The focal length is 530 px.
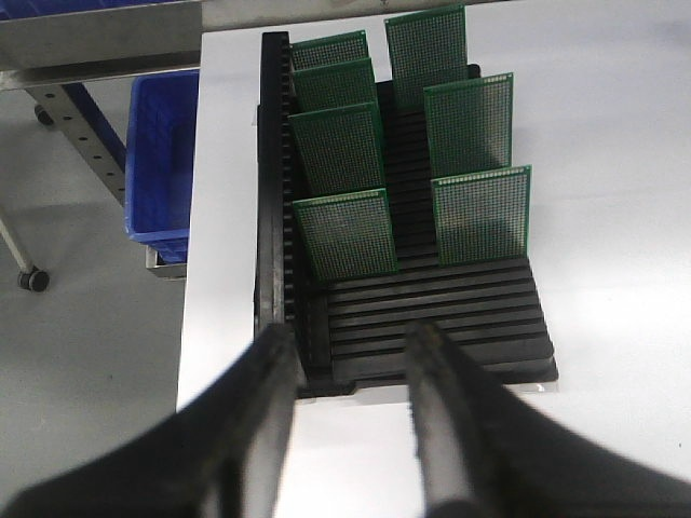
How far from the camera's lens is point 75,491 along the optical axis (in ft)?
0.20

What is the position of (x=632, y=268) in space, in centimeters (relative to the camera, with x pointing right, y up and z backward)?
(21.0, -2.4, -39.2)

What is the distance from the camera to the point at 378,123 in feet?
1.28

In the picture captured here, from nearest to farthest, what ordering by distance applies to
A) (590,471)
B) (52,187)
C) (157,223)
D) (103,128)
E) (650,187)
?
(590,471) < (650,187) < (103,128) < (157,223) < (52,187)

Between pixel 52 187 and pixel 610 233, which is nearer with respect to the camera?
pixel 610 233

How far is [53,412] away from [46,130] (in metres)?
0.79

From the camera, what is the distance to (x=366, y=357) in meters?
0.35

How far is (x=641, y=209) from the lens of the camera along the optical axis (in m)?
0.41

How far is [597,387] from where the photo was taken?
13.91 inches

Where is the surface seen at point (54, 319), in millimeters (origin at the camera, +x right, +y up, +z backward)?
(-656, -191, -1201)

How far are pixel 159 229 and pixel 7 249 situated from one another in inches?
23.52

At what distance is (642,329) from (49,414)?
1.14 meters

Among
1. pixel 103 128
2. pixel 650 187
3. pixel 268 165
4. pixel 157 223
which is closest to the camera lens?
pixel 268 165

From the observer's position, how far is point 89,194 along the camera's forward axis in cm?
136.2

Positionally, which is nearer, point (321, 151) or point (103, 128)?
point (321, 151)

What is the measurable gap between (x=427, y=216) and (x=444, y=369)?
0.30 metres

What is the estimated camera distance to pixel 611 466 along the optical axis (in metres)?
0.07

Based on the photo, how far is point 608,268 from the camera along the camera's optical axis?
15.49 inches

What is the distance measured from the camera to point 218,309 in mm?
392

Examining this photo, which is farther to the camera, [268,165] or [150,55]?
[150,55]

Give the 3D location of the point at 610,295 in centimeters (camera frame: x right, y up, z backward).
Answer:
(19.0, -4.3, -38.3)

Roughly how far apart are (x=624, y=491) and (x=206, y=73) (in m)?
0.51

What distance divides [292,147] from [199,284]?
131 mm
